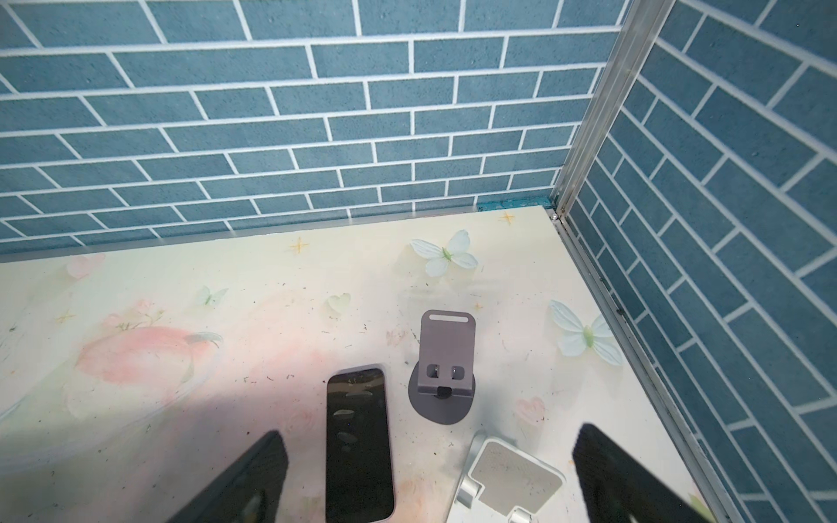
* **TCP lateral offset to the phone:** left: 7 cm
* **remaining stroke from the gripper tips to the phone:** 14 cm
